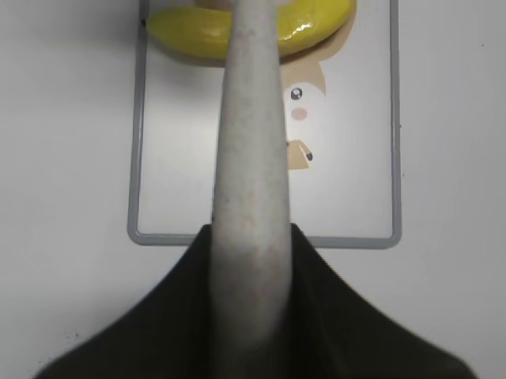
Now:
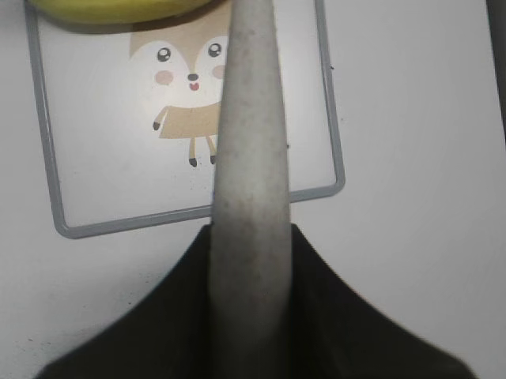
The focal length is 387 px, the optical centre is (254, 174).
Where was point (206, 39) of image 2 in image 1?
[290, 83]
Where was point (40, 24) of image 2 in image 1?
[149, 50]
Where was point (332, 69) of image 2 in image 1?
[400, 127]
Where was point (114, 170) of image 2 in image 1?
[189, 187]
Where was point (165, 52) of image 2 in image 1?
hidden
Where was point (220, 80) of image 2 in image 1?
[297, 123]
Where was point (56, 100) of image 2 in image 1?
[151, 117]
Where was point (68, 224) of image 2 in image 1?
[139, 230]
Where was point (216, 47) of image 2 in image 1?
[297, 91]
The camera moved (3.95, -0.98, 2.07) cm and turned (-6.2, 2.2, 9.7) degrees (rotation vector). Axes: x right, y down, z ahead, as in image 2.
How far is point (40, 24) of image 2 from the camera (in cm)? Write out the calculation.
Match in image 1: (149, 50)
Lens distortion: small
Corrected for the turn = (149, 50) rotated by (6.2, -2.2, -9.7) degrees = (104, 22)
Disparity in x = 104 - 40 = 64 px
Pixels from centre = 104 - 254 = -150 px
Depth = (focal length × move right - pixels from centre × move ahead) / disparity = (387 × 3.95 - (-150) × 2.07) / 64 = (1528.65 - (-310.5)) / 64 = 1839.15 / 64 = 28.7 cm
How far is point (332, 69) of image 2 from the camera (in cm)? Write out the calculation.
Match in image 1: (400, 127)
Lens distortion: small
Corrected for the turn = (400, 127) rotated by (6.2, -2.2, -9.7) degrees = (373, 62)
Disparity in x = 373 - 332 = 41 px
Pixels from centre = 373 - 254 = 119 px
Depth = (focal length × move right - pixels from centre × move ahead) / disparity = (387 × 3.95 - 119 × 2.07) / 41 = (1528.65 - 246.33) / 41 = 1282.32 / 41 = 31.3 cm
